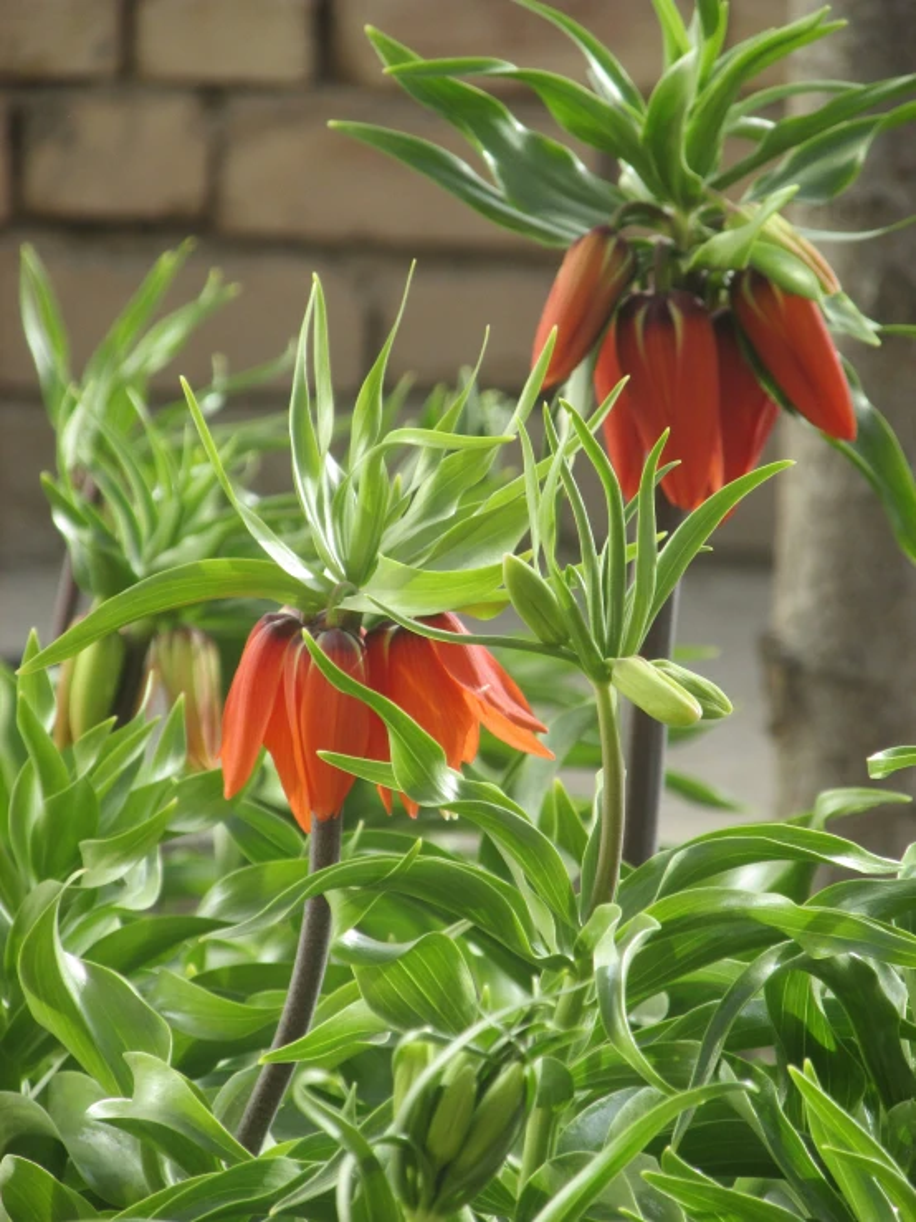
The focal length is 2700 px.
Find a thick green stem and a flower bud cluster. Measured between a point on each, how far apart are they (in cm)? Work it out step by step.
Thick green stem: at (296, 992), depth ≈ 106.4 cm
Flower bud cluster: at (696, 353), depth ≈ 123.8 cm
Difference in the image plane ≈ 31.9 cm
Depth difference = 123.8 - 106.4 = 17.4 cm
Total distance = sqrt(difference in the image plane^2 + depth difference^2) = sqrt(31.9^2 + 17.4^2) = 36.3 cm
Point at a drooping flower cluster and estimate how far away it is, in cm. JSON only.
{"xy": [349, 725], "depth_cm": 105.4}
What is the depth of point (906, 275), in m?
1.71
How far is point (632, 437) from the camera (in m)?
1.28
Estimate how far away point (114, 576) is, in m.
1.46
